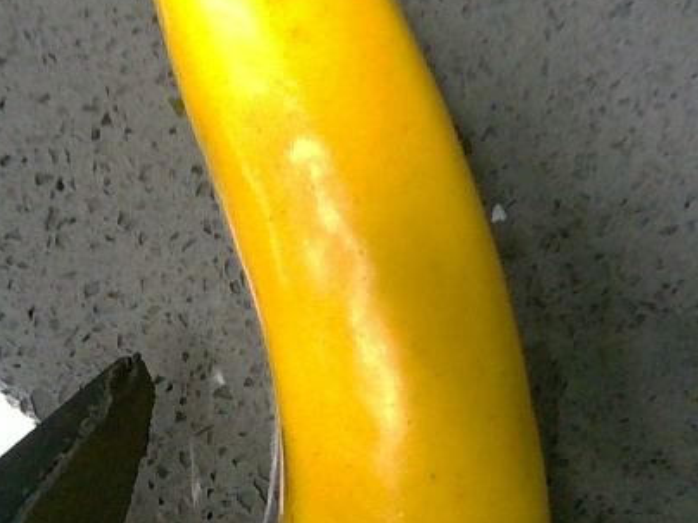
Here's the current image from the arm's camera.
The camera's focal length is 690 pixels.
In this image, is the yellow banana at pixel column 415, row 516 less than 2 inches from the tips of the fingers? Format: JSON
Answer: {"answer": true}
